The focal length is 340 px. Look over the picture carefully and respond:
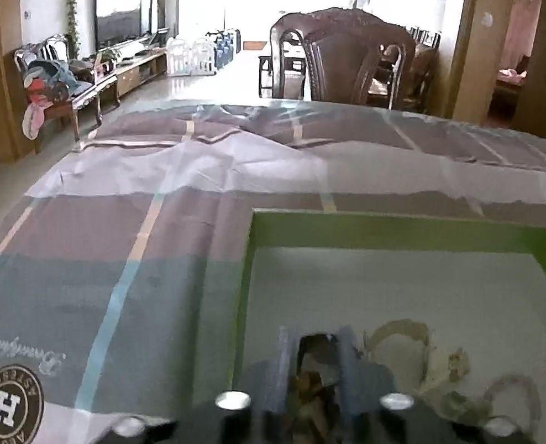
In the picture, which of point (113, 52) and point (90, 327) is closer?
point (90, 327)

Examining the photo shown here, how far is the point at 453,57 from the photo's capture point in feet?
6.153

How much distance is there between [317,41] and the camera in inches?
37.03

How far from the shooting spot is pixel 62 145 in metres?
2.576

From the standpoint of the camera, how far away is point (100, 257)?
0.317 m

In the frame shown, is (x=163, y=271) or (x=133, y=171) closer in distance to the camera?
(x=163, y=271)

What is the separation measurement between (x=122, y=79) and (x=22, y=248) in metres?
3.766

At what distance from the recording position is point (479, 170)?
18.45 inches

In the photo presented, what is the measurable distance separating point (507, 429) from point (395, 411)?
2.9 centimetres

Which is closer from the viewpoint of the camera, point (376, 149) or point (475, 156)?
point (376, 149)

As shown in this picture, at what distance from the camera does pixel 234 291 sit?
0.932ft

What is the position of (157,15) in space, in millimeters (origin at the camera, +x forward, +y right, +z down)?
(4575, -1954, -3367)

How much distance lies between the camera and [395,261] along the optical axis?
0.884ft

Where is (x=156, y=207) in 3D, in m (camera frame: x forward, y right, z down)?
(0.389, -0.139, -0.019)

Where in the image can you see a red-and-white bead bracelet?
(308,408)

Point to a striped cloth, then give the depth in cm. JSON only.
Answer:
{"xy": [91, 253], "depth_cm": 32.3}

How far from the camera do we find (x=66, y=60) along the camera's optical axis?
2819mm

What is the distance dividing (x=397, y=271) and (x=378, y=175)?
208mm

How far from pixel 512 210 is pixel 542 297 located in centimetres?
20.8
